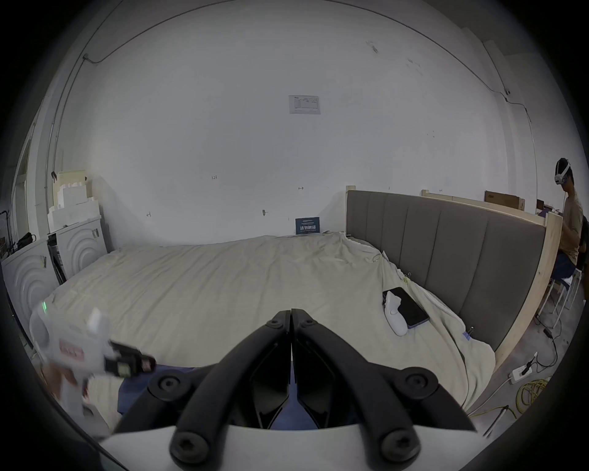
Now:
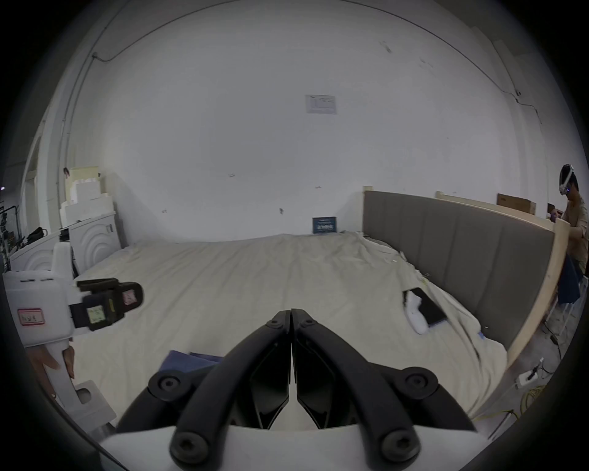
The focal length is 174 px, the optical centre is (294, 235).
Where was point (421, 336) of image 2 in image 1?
[400, 338]
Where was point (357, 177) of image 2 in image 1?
[340, 177]
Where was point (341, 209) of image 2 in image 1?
[324, 209]
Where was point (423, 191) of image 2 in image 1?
[408, 189]
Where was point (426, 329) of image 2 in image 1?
[406, 330]
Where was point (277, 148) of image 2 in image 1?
[259, 149]
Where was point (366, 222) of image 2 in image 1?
[349, 222]
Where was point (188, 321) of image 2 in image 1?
[167, 324]
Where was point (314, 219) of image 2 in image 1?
[297, 220]
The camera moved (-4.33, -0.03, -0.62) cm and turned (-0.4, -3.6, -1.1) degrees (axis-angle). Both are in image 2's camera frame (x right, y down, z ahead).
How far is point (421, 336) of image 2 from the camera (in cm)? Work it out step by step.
In image 1: (400, 338)
Lens distortion: too large to triangulate
Depth ≈ 30.9 cm
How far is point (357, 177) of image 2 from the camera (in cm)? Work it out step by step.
In image 1: (340, 177)
Lens distortion: small
With the camera's turn undone = (340, 177) rotated by (0.4, 3.6, 1.1) degrees = (353, 176)
Shift in x = 353 − 357 = -4 px, too small to triangulate
Depth ≈ 117.2 cm
